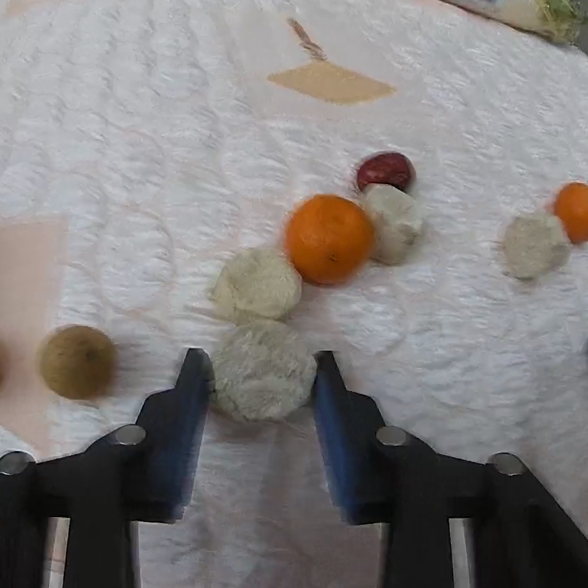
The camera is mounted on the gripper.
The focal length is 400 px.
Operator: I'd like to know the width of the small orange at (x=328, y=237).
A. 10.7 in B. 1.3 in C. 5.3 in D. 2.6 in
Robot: B
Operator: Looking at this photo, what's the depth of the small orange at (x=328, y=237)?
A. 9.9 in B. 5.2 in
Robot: B
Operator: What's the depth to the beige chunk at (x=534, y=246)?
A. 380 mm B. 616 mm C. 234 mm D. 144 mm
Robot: D
